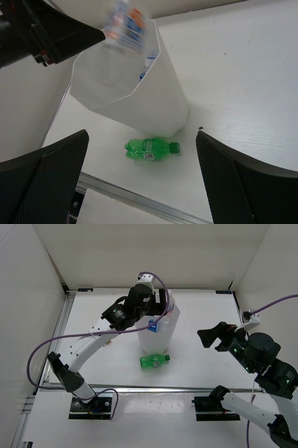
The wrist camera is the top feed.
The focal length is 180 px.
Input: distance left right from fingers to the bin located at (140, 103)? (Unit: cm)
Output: left: 1.0 cm
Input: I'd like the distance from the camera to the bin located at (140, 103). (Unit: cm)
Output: 32.5 cm
